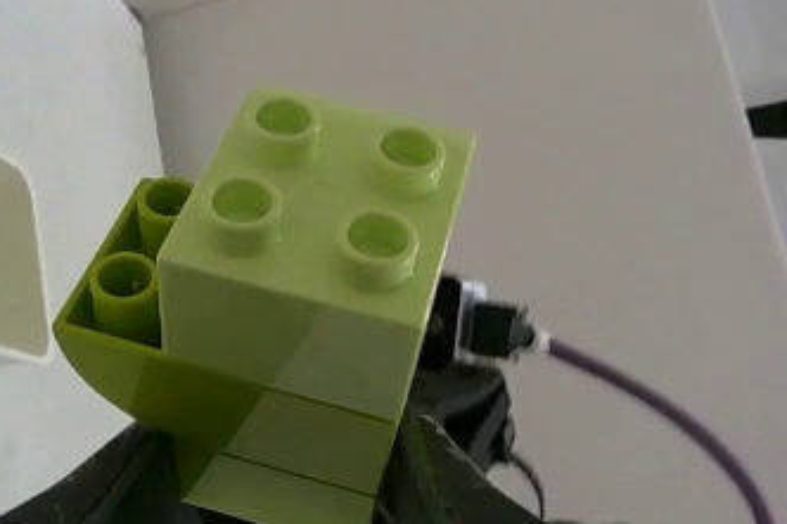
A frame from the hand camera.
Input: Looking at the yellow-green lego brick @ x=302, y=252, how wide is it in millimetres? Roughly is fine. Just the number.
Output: 30
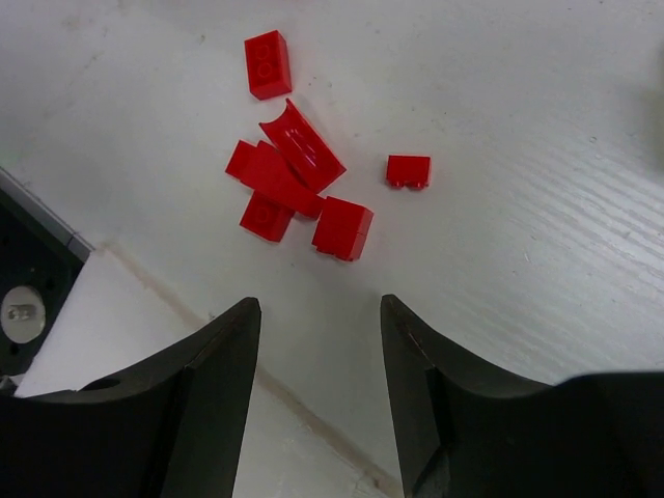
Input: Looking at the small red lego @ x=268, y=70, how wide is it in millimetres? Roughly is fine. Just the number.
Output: 17
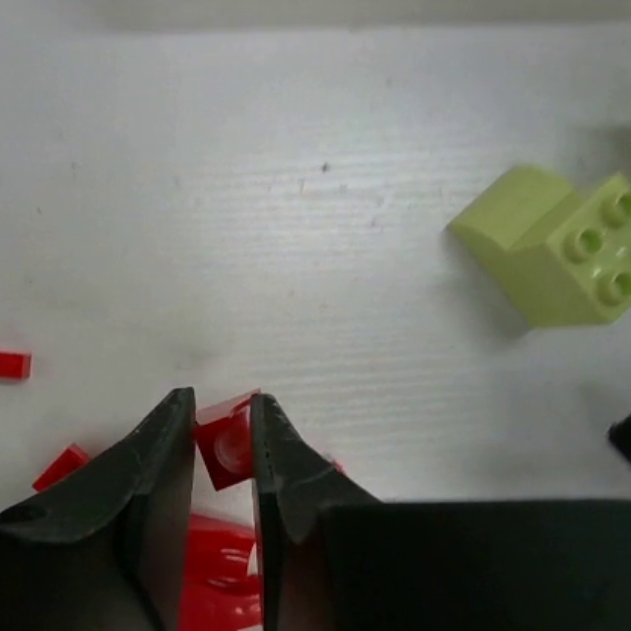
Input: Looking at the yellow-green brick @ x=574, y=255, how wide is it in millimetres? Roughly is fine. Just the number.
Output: 48
